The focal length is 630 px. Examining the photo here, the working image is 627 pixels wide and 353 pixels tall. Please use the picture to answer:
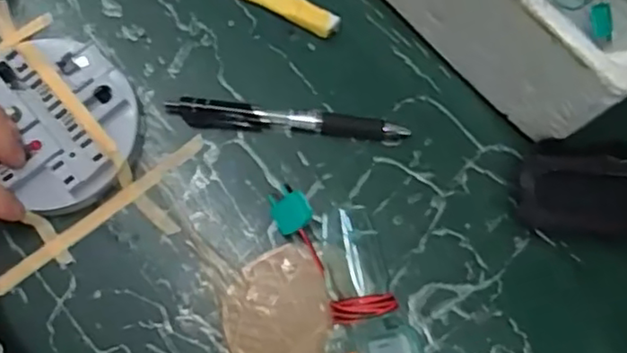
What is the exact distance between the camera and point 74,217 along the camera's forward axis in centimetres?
36.7

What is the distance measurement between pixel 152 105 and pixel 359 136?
0.13m

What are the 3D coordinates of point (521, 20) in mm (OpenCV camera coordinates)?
(100, -75, 308)

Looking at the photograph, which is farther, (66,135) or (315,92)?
(315,92)

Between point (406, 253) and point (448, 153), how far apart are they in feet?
0.22

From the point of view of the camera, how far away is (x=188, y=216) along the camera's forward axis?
1.211ft

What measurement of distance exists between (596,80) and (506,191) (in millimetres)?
102

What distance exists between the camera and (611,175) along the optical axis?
0.38 meters

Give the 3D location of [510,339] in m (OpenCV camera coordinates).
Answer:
(0.112, 0.093, 0.362)

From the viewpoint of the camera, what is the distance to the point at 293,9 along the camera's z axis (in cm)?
39.9

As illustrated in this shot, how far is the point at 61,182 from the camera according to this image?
35.2cm

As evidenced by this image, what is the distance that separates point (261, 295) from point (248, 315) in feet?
0.04

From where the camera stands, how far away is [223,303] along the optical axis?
359 mm

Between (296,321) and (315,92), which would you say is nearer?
(296,321)

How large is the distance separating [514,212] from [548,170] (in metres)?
0.03

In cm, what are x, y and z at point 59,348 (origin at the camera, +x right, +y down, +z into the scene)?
(-14.2, 9.6, 35.0)

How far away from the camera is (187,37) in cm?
39.6

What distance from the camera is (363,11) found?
1.314ft

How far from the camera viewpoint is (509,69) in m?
0.35

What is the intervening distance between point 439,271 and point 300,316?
85 mm

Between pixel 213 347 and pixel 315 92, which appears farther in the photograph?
pixel 315 92
